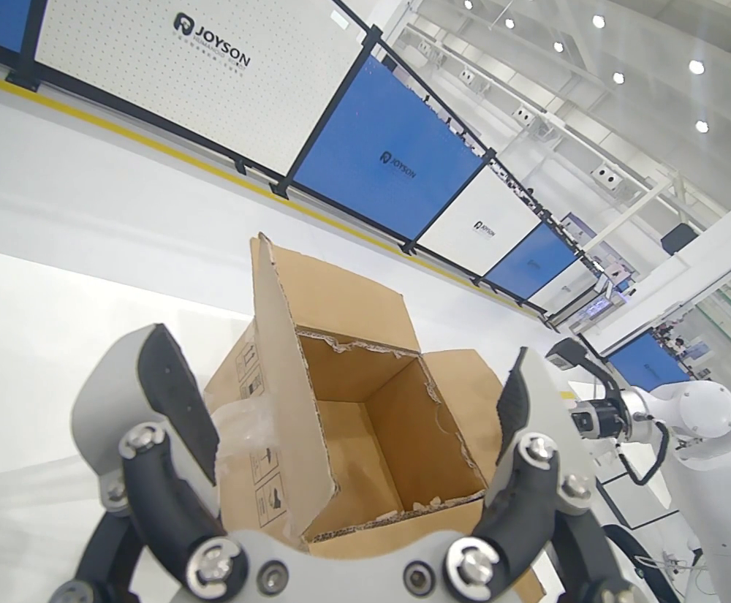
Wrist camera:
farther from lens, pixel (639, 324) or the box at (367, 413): Pixel (639, 324)
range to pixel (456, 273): 4.05 meters
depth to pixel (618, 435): 0.48 meters
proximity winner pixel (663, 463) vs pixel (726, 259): Pixel (663, 463)
